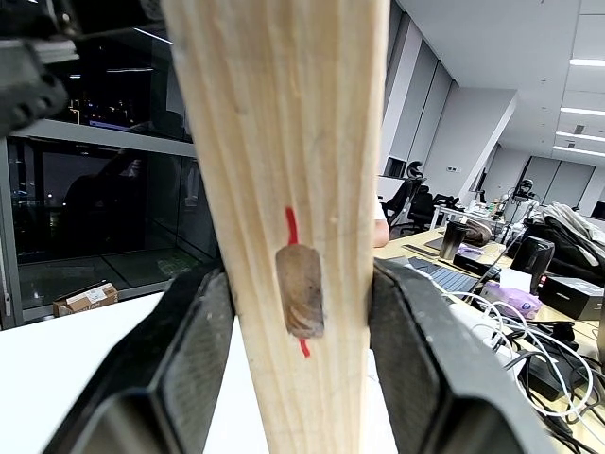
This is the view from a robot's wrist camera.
Give the depth of the surface at (198, 82) relative to the camera. Answer in mm. Reply in plain English. Answer: That's 60 mm.
Along the viewing direction, how far away is the leg near (284, 142)? Answer in mm. Reply in plain English. Answer: Roughly 65 mm.
Work out whether the surface at (562, 375) or the surface at (336, 427) is the more distant one. Reply in plain English. Answer: The farther one is the surface at (562, 375).
